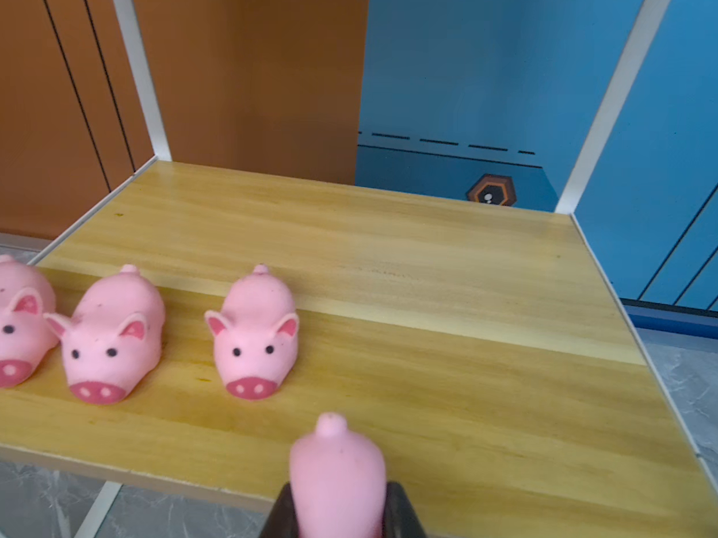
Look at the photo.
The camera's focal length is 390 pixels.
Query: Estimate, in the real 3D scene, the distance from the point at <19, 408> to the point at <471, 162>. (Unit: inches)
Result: Around 14.1in
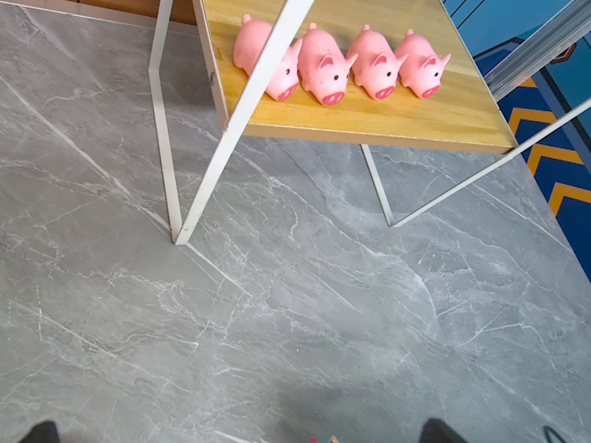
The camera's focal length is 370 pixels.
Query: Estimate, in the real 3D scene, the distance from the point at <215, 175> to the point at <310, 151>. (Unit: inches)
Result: Around 9.7in
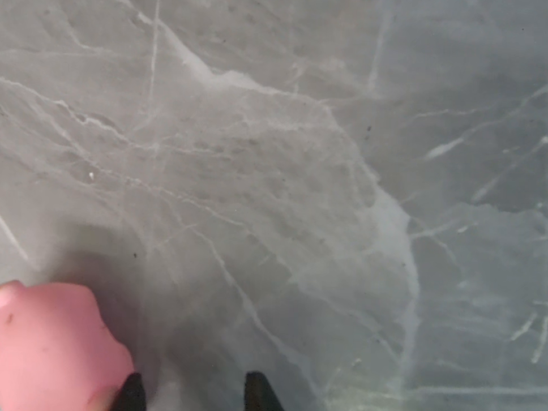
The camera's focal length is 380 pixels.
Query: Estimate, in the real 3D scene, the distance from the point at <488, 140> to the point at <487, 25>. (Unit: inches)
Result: Around 1.3in
